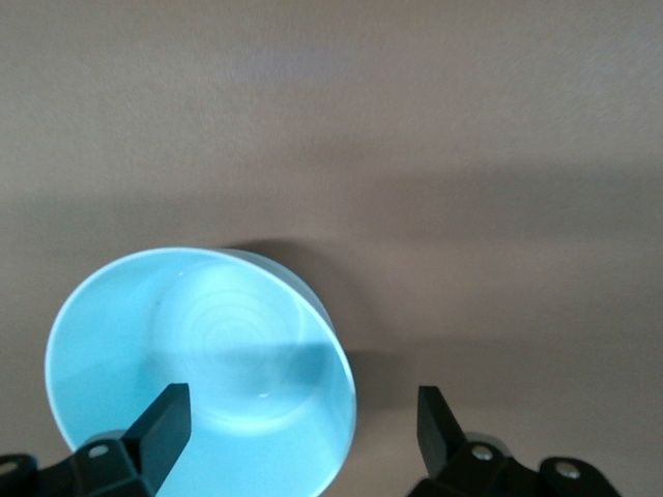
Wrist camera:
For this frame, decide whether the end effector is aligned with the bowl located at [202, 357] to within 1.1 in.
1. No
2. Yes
1.

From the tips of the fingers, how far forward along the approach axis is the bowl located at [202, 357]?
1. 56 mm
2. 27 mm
2.

